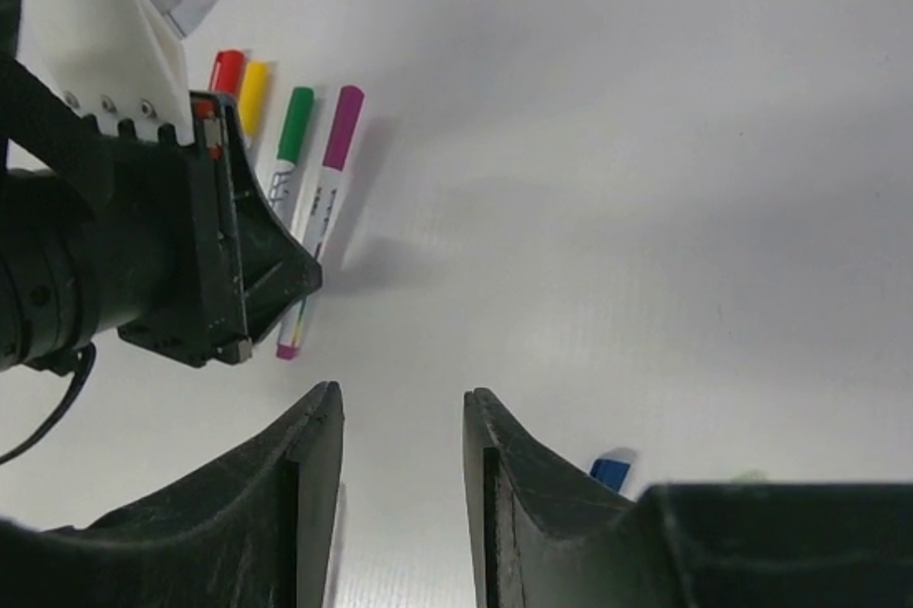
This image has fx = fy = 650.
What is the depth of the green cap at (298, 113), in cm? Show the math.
Actual span ≈ 4.0 cm
Edge pixels: (287, 160), (305, 87)
Span in the image = √((305 − 287)² + (160 − 87)²) = 75 px
Distance from the camera = focal length × actual span ÷ span in the image = 650 × 4.0 ÷ 75 = 34.7 cm
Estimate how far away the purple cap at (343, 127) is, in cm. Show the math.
Actual span ≈ 4.3 cm
Edge pixels: (333, 168), (354, 86)
Span in the image = √((354 − 333)² + (168 − 86)²) = 85 px
Distance from the camera = focal length × actual span ÷ span in the image = 650 × 4.3 ÷ 85 = 32.9 cm
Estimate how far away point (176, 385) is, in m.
0.352
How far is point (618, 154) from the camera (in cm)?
30.6
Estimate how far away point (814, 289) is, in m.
0.275
